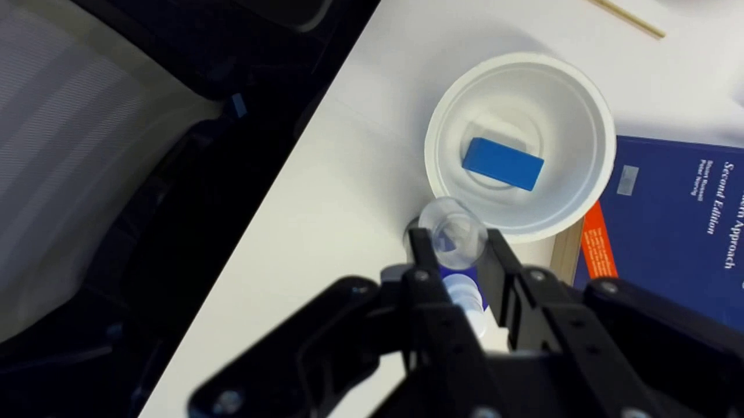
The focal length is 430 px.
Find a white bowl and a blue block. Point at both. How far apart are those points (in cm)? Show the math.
White bowl: at (525, 102), depth ≈ 38.6 cm
Blue block: at (494, 160), depth ≈ 37.2 cm
Difference in the image plane ≈ 6.3 cm
Depth difference = 38.6 - 37.2 = 1.4 cm
Straight-line distance = sqrt(difference in the image plane^2 + depth difference^2) = sqrt(6.3^2 + 1.4^2) = 6.5 cm
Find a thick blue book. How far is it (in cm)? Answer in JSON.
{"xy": [665, 218], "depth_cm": 37.6}
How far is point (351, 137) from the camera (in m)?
0.403
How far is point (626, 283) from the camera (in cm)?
12.3
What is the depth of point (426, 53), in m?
0.389
